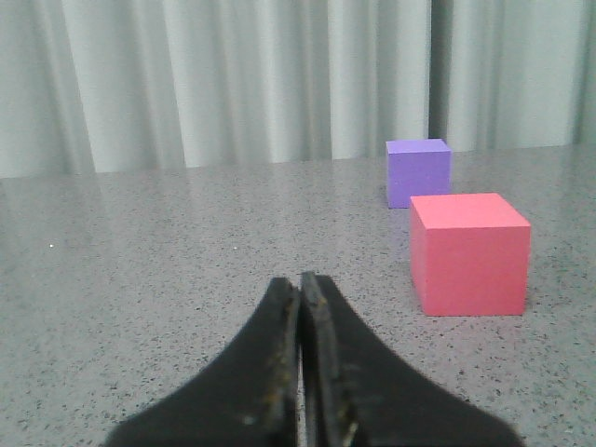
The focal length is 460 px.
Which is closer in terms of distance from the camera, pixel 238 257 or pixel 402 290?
pixel 402 290

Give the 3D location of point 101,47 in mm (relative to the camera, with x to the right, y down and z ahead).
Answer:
(-286, -224, 667)

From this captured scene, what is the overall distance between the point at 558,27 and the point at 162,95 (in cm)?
57.8

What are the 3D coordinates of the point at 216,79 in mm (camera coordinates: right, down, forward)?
(-125, -187, 695)

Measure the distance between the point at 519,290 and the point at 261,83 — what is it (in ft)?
1.65

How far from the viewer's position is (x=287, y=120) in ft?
2.28

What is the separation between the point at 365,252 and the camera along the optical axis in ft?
1.26

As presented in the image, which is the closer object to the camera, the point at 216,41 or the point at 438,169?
the point at 438,169

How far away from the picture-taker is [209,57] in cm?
68.2

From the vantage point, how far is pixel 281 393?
6.5cm

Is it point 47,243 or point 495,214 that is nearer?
point 495,214

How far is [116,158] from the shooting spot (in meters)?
0.72

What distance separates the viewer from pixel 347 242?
0.41 m

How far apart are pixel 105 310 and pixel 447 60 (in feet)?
1.86

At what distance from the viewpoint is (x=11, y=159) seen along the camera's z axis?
28.17 inches

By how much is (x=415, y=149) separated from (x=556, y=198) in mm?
153

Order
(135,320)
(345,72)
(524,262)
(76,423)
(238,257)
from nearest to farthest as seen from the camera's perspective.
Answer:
(76,423) < (524,262) < (135,320) < (238,257) < (345,72)

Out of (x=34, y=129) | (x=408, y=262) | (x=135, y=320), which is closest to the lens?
(x=135, y=320)

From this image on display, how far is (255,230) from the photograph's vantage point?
448 mm

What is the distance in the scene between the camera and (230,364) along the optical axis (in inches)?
2.90

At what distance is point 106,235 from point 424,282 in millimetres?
327

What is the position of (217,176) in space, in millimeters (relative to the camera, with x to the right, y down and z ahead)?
(-116, -38, 653)

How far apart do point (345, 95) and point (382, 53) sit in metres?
0.08
